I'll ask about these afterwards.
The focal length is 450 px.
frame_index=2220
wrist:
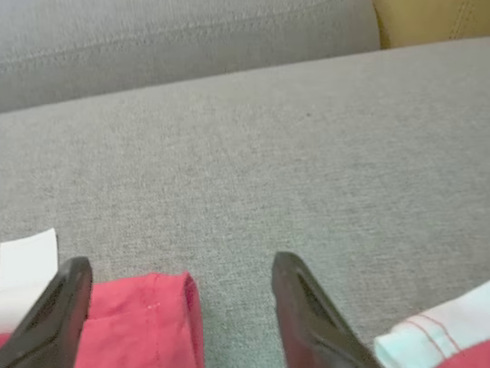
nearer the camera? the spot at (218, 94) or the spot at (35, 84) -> The spot at (218, 94)
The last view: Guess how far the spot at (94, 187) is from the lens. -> About 206 millimeters
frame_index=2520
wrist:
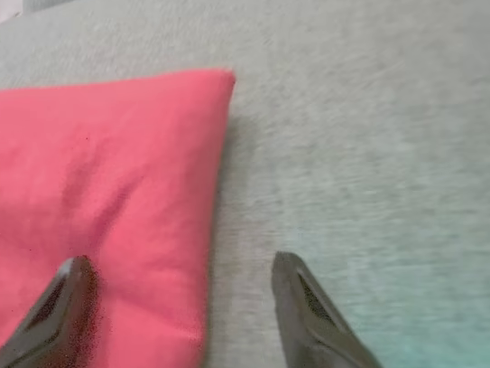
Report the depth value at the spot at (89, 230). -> About 103 millimeters
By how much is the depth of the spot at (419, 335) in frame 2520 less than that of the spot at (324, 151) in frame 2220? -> 132 millimeters
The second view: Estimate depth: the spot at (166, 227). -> About 100 millimeters
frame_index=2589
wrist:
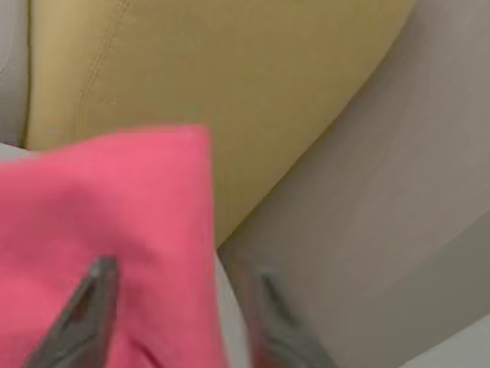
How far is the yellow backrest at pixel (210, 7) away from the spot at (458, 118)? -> About 248 millimeters
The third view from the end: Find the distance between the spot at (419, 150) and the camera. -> About 223 millimeters
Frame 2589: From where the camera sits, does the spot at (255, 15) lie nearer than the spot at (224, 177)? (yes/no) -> Yes
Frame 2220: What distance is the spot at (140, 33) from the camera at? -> About 388 millimeters
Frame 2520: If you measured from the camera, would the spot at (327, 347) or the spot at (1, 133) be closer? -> The spot at (327, 347)
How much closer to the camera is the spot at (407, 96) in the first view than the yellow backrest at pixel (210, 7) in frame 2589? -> 134 millimeters
